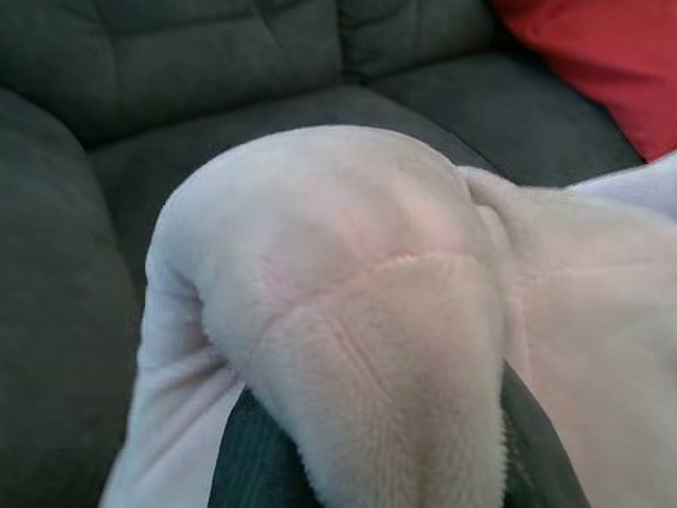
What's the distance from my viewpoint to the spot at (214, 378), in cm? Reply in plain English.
Looking through the camera, the spot at (214, 378) is about 11.0 cm away.

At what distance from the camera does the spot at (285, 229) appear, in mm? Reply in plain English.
From where the picture was taken, the spot at (285, 229) is about 64 mm away.

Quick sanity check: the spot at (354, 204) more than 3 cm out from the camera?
yes

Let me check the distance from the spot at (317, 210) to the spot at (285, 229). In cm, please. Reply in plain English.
The vector from the spot at (317, 210) to the spot at (285, 229) has a length of 0.5 cm.

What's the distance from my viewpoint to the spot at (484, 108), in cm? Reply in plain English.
In this image, the depth of the spot at (484, 108) is roughly 79.0 cm.

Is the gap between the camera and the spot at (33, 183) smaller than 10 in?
no

